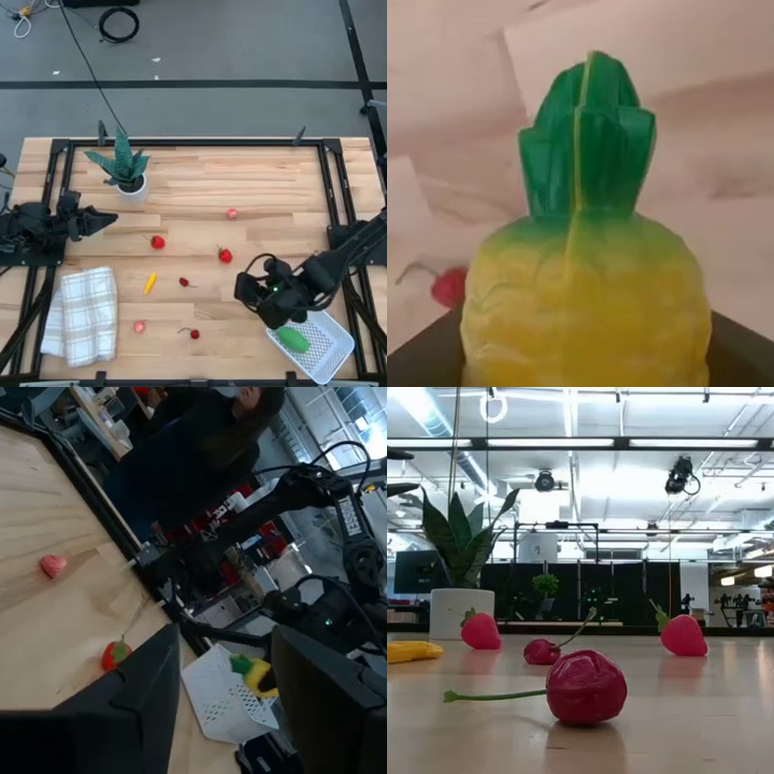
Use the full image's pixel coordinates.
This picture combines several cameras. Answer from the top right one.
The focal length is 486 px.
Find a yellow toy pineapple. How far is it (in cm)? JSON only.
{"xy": [582, 339], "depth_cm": 7.2}
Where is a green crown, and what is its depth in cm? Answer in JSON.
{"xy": [582, 147], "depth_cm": 8.0}
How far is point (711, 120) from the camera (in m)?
0.200
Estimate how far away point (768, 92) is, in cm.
18.6
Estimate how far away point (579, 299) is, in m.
0.073
